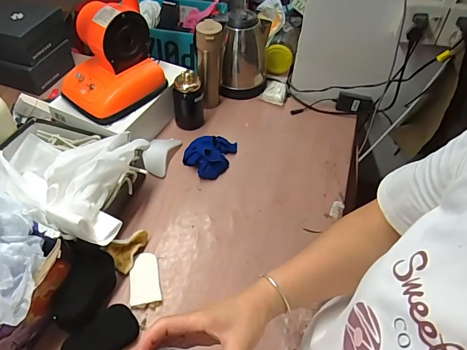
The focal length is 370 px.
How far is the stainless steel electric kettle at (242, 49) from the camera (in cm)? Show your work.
Edge pixels: (248, 9), (241, 99)
Physical size ≈ 24.7 cm
Size in the image = sqrt((248 - 241)^2 + (99 - 9)^2) = 90 px
Distance = focal length * physical size / size in the image = 370 * 24.7 / 90 = 101.5 cm
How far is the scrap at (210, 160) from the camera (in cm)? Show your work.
Edge pixels: (184, 153), (236, 153)
Physical size ≈ 12.8 cm
Size in the image = 236 - 184 = 52 px
Distance = focal length * physical size / size in the image = 370 * 12.8 / 52 = 91.1 cm
